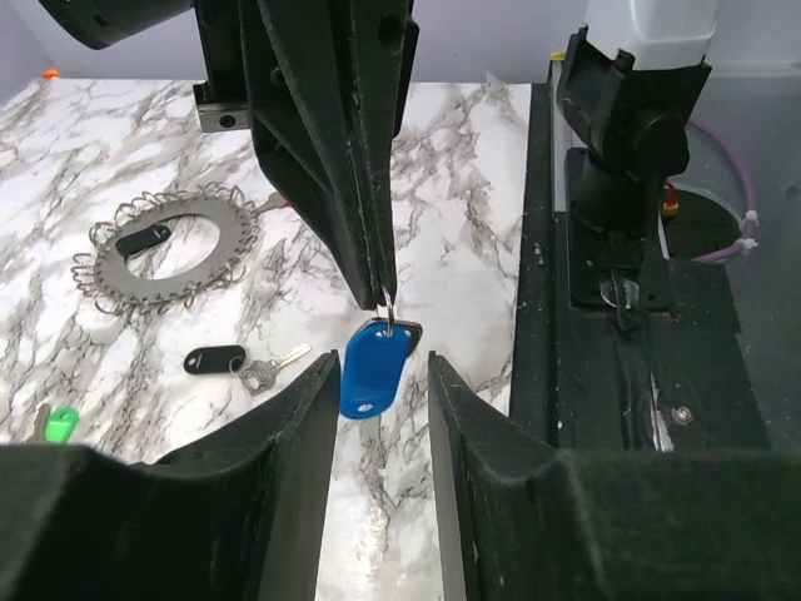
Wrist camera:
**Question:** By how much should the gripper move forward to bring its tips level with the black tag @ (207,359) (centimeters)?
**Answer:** 11.7 cm

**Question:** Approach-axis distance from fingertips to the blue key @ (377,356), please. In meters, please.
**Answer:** 0.012 m

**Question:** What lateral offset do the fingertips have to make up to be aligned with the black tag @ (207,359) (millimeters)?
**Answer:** left 137 mm

